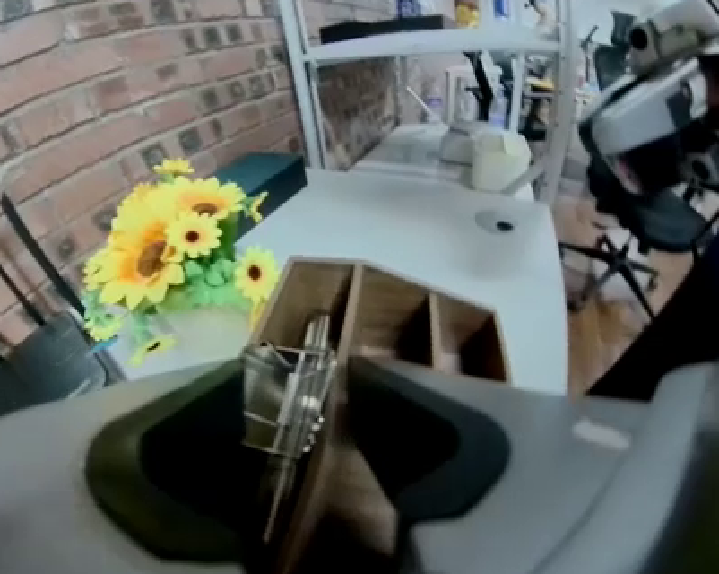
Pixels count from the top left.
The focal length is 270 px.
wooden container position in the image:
(477, 345)
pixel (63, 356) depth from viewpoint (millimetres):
180
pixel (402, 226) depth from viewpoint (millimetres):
405
